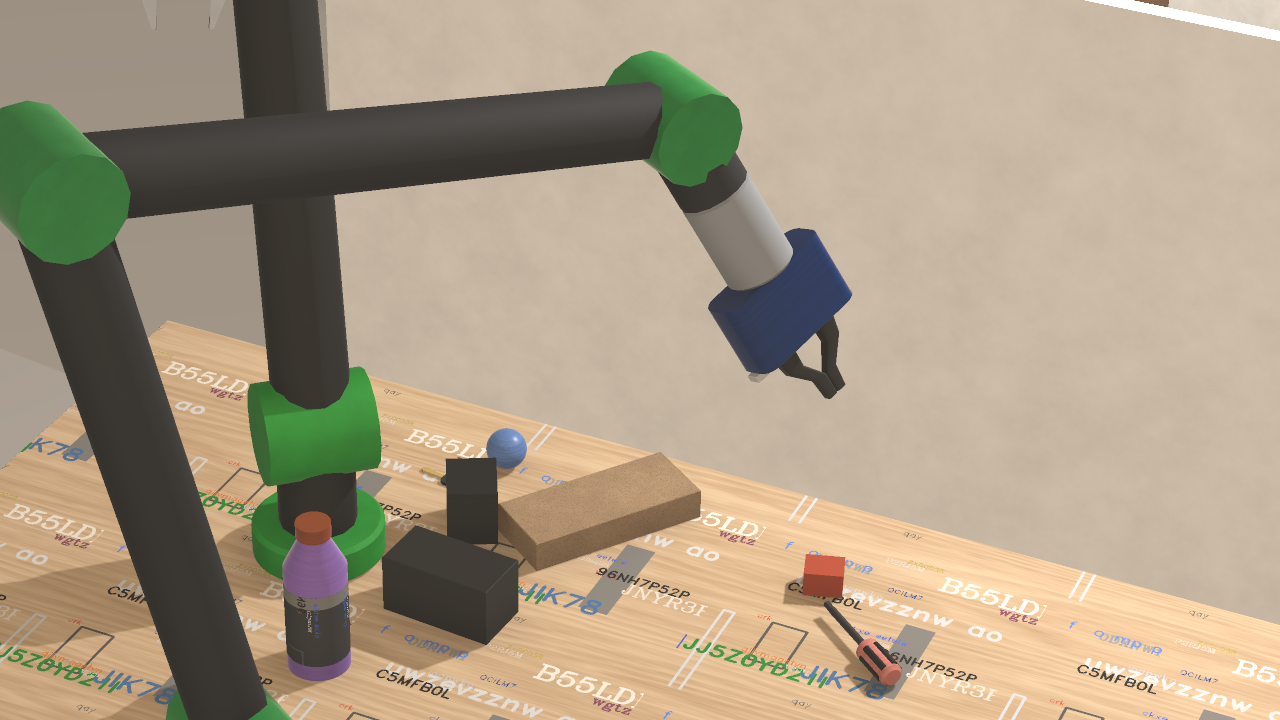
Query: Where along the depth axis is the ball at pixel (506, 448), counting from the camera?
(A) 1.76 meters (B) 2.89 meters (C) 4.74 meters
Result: B
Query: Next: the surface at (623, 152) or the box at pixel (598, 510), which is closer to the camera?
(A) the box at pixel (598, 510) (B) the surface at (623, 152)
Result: B
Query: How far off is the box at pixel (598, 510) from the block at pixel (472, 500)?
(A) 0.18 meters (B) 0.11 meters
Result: B
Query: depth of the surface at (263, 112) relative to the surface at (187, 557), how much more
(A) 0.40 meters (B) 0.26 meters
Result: A
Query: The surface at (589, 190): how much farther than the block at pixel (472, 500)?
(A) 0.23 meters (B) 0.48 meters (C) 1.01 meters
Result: B
